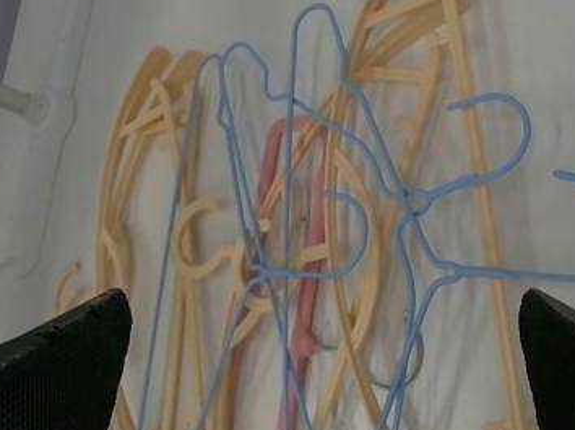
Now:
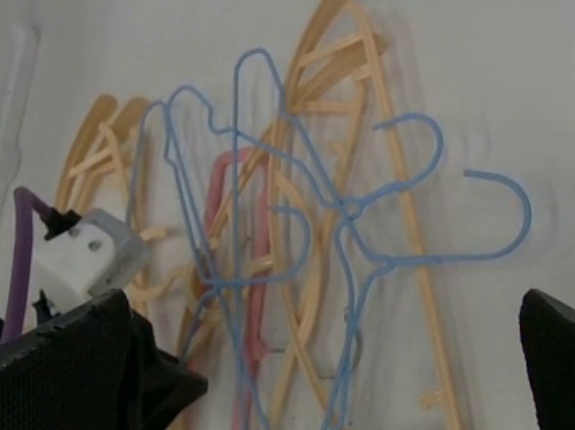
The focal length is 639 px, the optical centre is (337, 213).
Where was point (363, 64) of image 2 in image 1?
[440, 25]
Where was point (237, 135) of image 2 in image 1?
[294, 103]
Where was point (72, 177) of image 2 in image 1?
[123, 136]
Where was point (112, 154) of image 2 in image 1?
[164, 114]
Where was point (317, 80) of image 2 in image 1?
[386, 43]
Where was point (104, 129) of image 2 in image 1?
[157, 85]
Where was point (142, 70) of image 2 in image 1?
[198, 20]
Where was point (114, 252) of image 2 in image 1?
moved
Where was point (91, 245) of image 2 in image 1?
moved
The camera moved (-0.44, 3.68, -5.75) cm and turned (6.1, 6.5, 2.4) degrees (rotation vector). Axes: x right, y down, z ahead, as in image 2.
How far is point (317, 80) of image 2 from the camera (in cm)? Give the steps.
In image 1: (386, 43)
Lens distortion: small
Corrected for the turn = (386, 43) rotated by (-6.1, -6.5, -2.4) degrees = (307, 114)
Shift in y = 114 - 80 = 34 px
Pixels from centre = 114 - 213 = -99 px
Depth = (focal length * move down - pixels from centre * move ahead) / shift = (639 * 3.68 - (-99) * (-5.75)) / 34 = (2351.52 - 569.25) / 34 = 1782.27 / 34 = 52.4 cm
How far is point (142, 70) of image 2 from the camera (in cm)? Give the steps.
In image 1: (198, 20)
Lens distortion: small
Corrected for the turn = (198, 20) rotated by (-6.1, -6.5, -2.4) degrees = (118, 95)
Shift in y = 95 - 70 = 25 px
Pixels from centre = 95 - 213 = -118 px
Depth = (focal length * move down - pixels from centre * move ahead) / shift = (639 * 3.68 - (-118) * (-5.75)) / 25 = (2351.52 - 678.5) / 25 = 1673.02 / 25 = 66.9 cm
